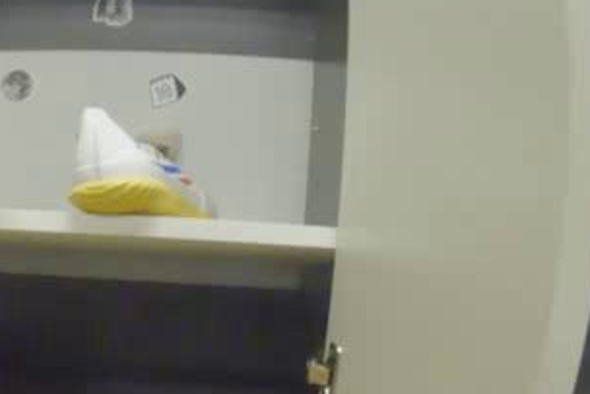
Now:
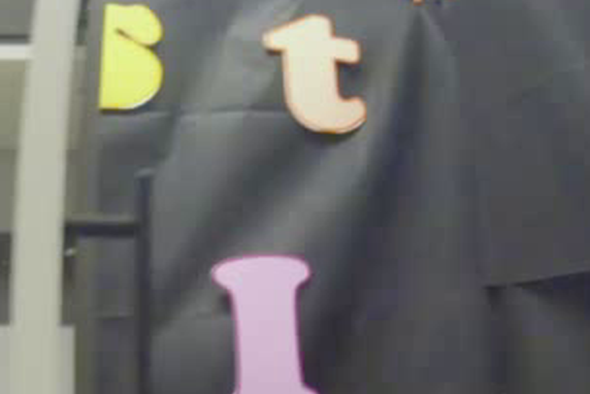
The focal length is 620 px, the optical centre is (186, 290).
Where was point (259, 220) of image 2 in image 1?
hidden
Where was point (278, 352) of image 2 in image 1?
hidden
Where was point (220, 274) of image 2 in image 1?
hidden
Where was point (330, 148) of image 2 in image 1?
out of view
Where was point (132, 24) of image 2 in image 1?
out of view
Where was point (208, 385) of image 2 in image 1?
hidden
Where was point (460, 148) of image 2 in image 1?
out of view
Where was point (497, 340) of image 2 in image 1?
out of view
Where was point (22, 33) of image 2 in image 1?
out of view
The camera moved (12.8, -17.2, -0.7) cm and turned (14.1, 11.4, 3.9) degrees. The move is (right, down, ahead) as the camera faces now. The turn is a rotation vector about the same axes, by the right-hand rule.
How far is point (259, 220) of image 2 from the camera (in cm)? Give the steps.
Match in image 1: hidden, so can't triangulate
Depth ~ 102.2 cm
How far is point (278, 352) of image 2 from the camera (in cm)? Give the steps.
Match in image 1: hidden, so can't triangulate
Depth ~ 97.5 cm
